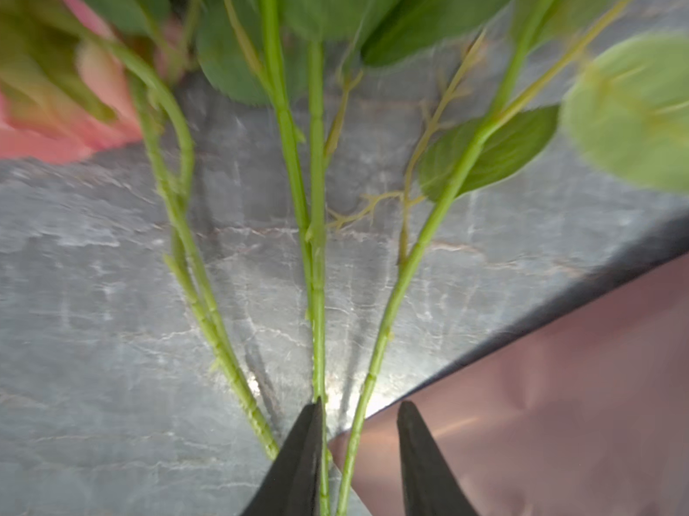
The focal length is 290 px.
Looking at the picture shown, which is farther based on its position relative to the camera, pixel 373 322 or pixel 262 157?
pixel 373 322

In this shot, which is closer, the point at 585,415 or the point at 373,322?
the point at 373,322

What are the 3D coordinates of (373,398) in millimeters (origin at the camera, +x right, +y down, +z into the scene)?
(15, 65, 146)

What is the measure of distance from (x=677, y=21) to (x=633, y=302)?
0.118m

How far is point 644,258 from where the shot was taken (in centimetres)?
14.2

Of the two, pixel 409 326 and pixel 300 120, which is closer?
pixel 300 120

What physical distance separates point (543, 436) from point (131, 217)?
0.751ft

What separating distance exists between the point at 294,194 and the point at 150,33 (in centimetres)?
5.9

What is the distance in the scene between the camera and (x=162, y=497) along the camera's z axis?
14.7cm

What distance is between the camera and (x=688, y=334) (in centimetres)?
15.7

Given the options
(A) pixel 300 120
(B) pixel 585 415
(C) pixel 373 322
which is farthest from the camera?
(B) pixel 585 415

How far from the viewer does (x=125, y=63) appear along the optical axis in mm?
84

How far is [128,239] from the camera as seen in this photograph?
4.53 inches

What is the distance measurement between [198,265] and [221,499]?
0.383ft

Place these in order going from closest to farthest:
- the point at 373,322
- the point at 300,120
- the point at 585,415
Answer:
1. the point at 300,120
2. the point at 373,322
3. the point at 585,415

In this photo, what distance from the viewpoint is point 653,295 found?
14.8 cm

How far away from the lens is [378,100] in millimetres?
111

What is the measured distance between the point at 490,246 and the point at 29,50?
0.164m

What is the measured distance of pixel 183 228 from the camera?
0.113 metres

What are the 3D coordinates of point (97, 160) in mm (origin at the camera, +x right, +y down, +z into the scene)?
(-89, -33, 107)

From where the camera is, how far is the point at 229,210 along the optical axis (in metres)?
0.116

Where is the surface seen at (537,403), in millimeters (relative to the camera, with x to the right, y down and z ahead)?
(105, 74, 158)

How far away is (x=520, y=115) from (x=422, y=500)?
0.112 meters
